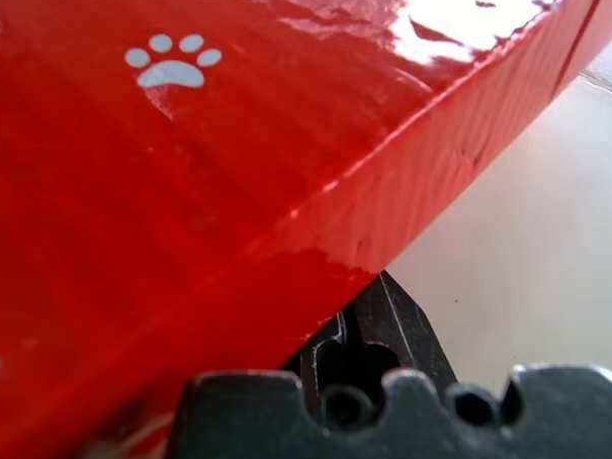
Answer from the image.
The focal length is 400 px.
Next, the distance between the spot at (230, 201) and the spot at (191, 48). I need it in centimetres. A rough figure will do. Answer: ~3 centimetres
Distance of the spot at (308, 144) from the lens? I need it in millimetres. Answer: ~67 millimetres
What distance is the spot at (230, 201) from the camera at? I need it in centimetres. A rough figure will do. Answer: ~6 centimetres
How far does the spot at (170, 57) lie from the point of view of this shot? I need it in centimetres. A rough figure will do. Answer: ~7 centimetres
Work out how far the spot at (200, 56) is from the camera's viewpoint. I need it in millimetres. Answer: ~72 millimetres
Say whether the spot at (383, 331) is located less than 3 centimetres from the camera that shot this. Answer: No
